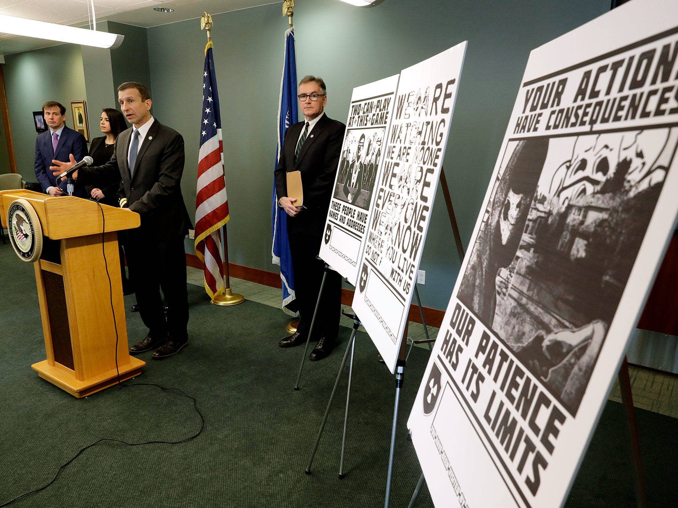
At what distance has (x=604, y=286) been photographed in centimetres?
52

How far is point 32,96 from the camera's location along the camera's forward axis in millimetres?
6539

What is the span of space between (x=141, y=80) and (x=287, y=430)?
4274 mm

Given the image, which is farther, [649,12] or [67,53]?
[67,53]

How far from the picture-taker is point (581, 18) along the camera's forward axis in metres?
2.55

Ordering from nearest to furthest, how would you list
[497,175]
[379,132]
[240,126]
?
1. [497,175]
2. [379,132]
3. [240,126]

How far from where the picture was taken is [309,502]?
171 centimetres

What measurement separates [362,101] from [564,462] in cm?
184

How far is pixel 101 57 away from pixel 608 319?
5.50m

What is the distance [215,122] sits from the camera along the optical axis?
12.4 feet

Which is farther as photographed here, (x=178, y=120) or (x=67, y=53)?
(x=67, y=53)

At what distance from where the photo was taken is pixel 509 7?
9.07ft

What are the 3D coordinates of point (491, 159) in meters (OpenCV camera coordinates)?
(1.00, -0.61, 2.97)

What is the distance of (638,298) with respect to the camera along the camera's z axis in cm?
47

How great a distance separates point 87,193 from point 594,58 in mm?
4560

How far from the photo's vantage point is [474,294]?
84 cm

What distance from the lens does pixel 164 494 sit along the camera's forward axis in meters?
1.77

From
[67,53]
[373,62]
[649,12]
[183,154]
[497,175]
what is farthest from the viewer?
[67,53]

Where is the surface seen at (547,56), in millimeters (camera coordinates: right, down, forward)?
(366, -346, 796)

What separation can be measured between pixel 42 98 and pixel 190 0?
12.4ft

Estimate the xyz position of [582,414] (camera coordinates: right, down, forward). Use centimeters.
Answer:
(27, 18, 50)

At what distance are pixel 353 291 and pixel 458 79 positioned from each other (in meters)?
2.94

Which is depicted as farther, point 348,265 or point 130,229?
point 130,229
